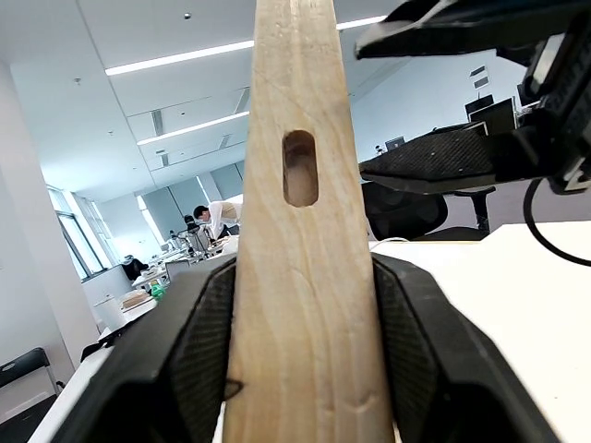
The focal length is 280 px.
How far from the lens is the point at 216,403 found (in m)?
0.07

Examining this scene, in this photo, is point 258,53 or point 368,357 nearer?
point 368,357

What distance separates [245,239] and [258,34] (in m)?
0.09

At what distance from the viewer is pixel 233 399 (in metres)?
0.07

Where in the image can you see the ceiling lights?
(180, 57)

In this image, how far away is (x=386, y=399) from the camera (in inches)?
2.65

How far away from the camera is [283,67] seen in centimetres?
10.5

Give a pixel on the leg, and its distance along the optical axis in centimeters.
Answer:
(297,110), 9.7 centimeters

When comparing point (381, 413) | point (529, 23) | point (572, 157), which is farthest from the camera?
point (572, 157)

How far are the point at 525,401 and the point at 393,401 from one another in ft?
0.10

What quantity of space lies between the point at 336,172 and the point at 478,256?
0.70m

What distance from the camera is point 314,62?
4.17 inches

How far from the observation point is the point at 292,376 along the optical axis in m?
0.07

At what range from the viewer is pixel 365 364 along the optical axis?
0.07 meters

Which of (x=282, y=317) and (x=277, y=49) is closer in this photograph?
(x=282, y=317)

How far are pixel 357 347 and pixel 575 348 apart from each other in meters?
0.43

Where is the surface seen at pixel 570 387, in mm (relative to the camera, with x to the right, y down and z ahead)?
(291, 157, 298)

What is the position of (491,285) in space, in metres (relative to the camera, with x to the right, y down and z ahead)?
(0.360, 0.083, 0.534)

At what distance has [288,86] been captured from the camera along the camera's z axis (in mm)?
101
